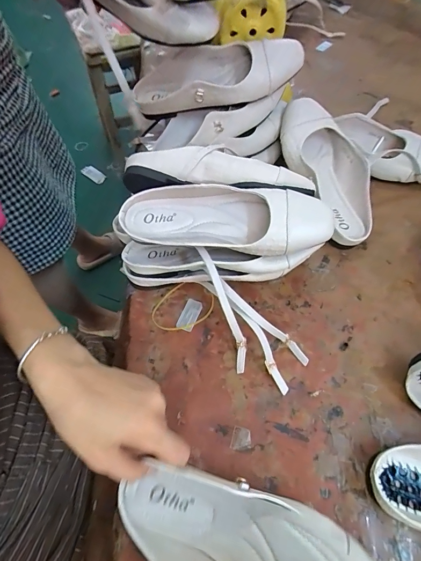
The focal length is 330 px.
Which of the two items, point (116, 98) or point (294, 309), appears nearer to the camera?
point (294, 309)

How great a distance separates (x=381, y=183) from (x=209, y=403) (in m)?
0.41

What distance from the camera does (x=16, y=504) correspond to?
0.964ft

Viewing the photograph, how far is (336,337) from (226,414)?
0.15 meters

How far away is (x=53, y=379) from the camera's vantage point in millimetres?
266

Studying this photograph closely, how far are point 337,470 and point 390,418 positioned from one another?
0.08 meters

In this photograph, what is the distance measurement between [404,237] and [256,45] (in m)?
0.32

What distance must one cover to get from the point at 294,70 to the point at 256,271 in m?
0.27

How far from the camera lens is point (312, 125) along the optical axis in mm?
446

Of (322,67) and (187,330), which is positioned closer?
(187,330)

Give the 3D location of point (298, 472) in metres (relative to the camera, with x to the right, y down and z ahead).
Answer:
(0.082, 0.179, 0.306)

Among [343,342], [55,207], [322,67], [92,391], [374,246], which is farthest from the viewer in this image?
[322,67]

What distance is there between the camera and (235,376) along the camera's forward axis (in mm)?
356

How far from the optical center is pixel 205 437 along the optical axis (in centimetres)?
32.7

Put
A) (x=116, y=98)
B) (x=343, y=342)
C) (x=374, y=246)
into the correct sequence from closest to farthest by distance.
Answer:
(x=343, y=342)
(x=374, y=246)
(x=116, y=98)

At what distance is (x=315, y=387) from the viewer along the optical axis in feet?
1.14

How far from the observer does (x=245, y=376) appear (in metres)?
0.35

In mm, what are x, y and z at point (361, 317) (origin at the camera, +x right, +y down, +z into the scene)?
(177, 43, 388)

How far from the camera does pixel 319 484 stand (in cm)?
30.1

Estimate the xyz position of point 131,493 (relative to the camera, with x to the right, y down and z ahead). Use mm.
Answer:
(-69, 185, 286)

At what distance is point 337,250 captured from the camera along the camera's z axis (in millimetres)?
440

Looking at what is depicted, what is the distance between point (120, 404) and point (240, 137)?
1.237 ft

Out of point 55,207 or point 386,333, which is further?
point 55,207
